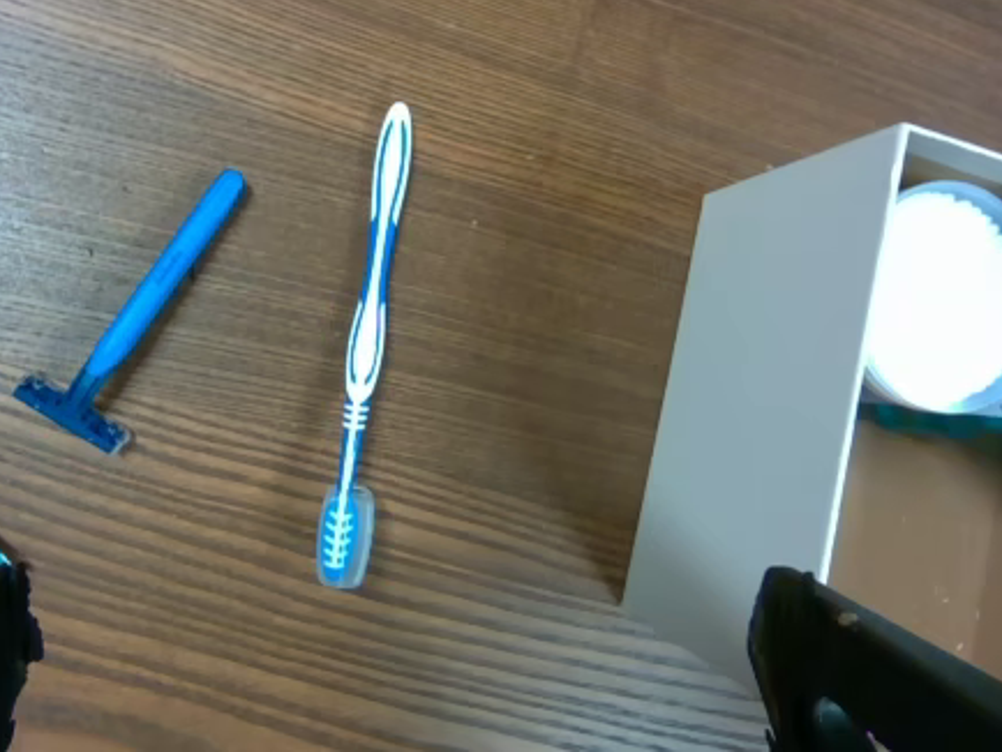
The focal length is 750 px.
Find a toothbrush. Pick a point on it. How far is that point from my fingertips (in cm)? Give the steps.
Where the fingertips would meet: at (387, 604), depth ~ 9.5 cm
Toothbrush: at (345, 522), depth ~ 27.2 cm
Ahead = object depth - fingertip depth = 27.2 - 9.5 = 17.7 cm
Right of the fingertips ~ -1.7 cm
Down from the fingertips ~ 3.3 cm
Straight-line distance = sqrt(ahead**2 + right**2 + down**2) = sqrt(17.7**2 + (-1.7)**2 + 3.3**2) = 18.1 cm
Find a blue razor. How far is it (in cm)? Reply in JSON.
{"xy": [68, 407], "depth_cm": 26.3}
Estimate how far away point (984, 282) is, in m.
0.259
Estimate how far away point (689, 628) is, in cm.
26.9
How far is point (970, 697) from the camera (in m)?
0.062
